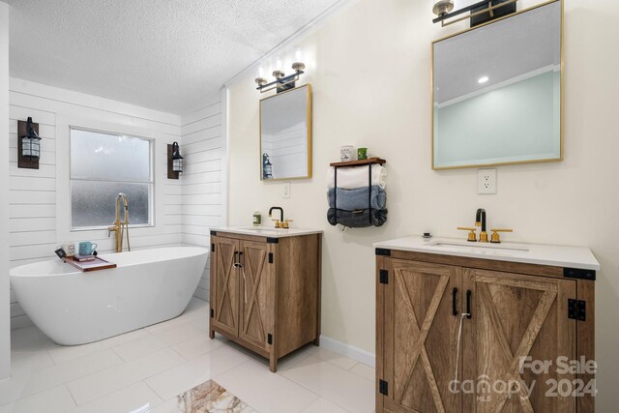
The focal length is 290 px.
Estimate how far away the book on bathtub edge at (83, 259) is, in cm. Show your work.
Edges: (73, 257), (96, 257)
Real size ≈ 23.5 cm
Size in pixels = 96 - 73 = 23 px
Distance = focal length × real size / size in pixels = 290 × 23.5 / 23 = 296.3 cm
